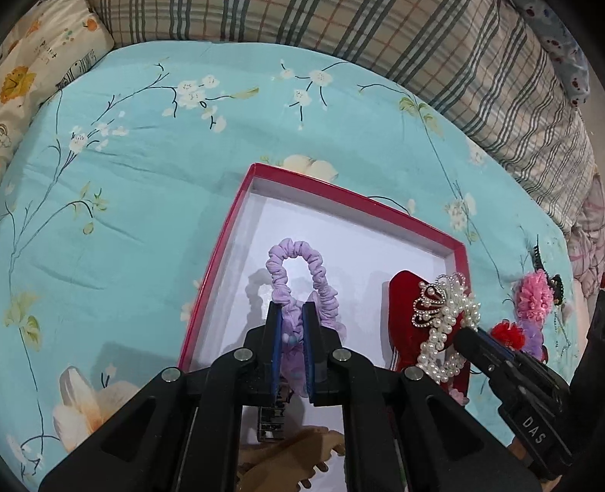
(1) What depth does the camera see point (322, 201) at? Reply in plain English.
Solution: From where the picture was taken, point (322, 201) is about 16.9cm away.
(2) Guess how far point (310, 195) is from the lens. Reply in plain English.
Solution: Point (310, 195) has a depth from the camera of 16.6cm.
(3) Out of point (413, 121) and point (353, 339), which one is the farther away? Reply in plain English.
Solution: Ranking point (413, 121) and point (353, 339) by depth, the farther comes out as point (413, 121).
(4) Tell which is farther away: point (240, 315) or point (354, 56). Reply in plain English.
Solution: When point (240, 315) and point (354, 56) are compared by camera distance, the farther is point (354, 56).
(5) What distance is point (286, 141) from the camera at? Reply in plain English.
Solution: The distance between the camera and point (286, 141) comes out to 17.9cm.
(6) How far does point (240, 315) sit from point (353, 339)? Reply in plain English.
Solution: distance from point (353, 339) to point (240, 315) is roughly 7.5cm
